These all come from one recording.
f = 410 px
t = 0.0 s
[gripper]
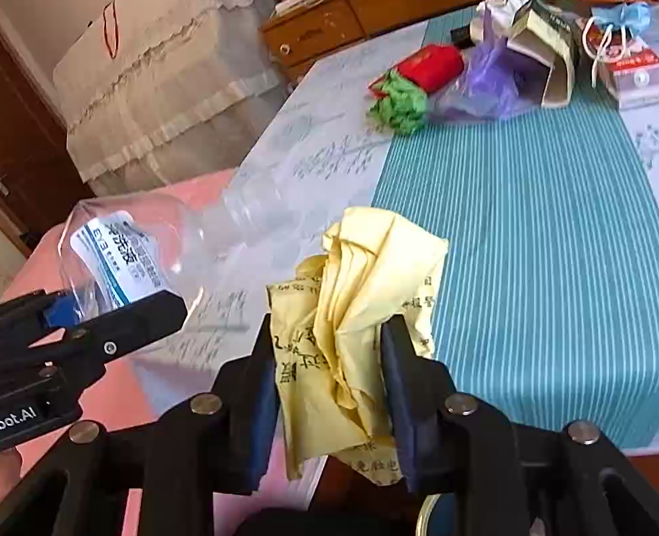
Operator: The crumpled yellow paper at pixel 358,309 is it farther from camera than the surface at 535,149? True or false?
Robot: False
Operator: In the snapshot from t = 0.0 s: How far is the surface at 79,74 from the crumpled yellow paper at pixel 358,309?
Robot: Around 241.1 centimetres.
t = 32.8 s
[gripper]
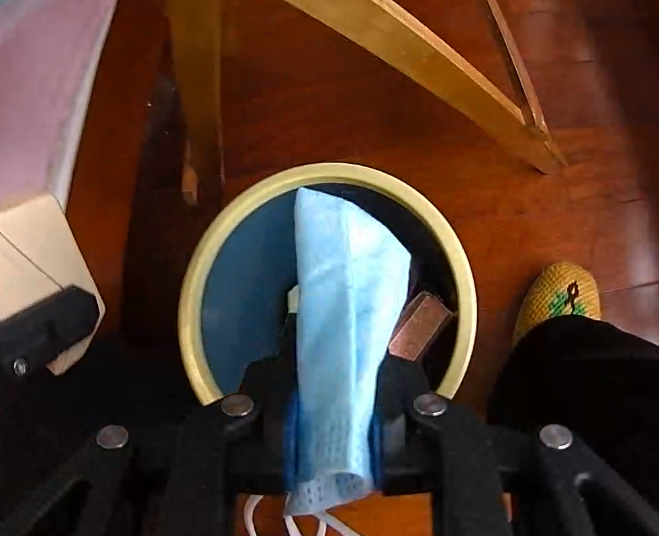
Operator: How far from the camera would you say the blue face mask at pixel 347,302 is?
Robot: Close to 9.7 centimetres.
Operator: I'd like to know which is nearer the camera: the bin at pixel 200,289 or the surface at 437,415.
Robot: The closer one is the surface at 437,415.
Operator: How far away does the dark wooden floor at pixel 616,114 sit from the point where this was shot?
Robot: The dark wooden floor at pixel 616,114 sits about 46.9 centimetres away.
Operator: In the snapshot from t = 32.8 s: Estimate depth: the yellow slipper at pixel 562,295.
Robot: Roughly 41.3 centimetres.
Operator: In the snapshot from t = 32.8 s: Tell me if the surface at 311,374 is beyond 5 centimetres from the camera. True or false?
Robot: True
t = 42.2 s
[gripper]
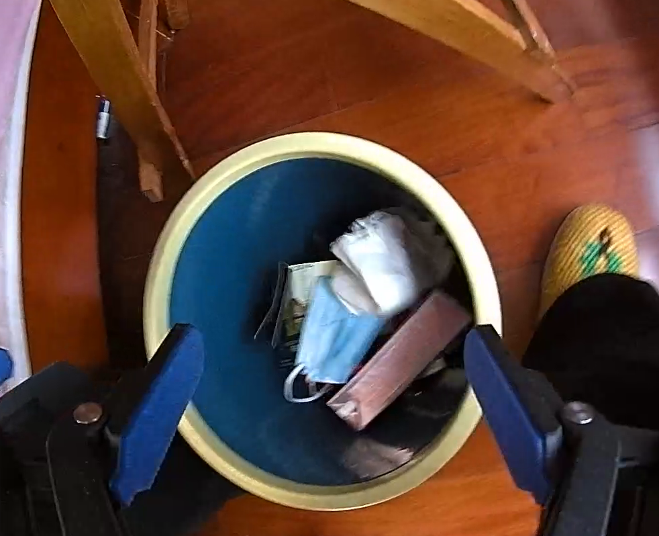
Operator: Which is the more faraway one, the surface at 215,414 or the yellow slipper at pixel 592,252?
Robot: The yellow slipper at pixel 592,252 is the farther one.
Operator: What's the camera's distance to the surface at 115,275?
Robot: Roughly 50.7 centimetres.
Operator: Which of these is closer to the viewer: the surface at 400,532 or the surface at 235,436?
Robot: It looks like the surface at 235,436 is nearer.
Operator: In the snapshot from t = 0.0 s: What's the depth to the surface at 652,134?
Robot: I'd estimate 22.3 centimetres.
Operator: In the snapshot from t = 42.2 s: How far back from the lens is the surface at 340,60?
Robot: The camera is 49.2 centimetres from the surface at 340,60.
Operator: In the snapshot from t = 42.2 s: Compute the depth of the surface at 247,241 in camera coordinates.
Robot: Roughly 33.5 centimetres from the viewpoint.
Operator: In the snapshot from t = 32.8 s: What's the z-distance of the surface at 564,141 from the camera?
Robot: Looks like 49.2 centimetres.
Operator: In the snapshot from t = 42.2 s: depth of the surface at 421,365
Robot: About 30.6 centimetres from the camera.
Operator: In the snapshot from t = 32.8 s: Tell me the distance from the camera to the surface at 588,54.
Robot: Looks like 49.3 centimetres.
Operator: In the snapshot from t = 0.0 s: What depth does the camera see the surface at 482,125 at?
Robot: It's about 33.7 centimetres away.
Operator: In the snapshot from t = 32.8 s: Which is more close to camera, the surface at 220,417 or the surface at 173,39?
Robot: I'd say the surface at 220,417.
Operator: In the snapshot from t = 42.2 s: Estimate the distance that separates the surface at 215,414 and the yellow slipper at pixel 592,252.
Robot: Around 36.2 centimetres, point to point.
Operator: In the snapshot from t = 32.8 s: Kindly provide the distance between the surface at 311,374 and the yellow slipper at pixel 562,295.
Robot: The distance is about 41.9 centimetres.
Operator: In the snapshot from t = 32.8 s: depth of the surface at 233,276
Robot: Around 37.2 centimetres.
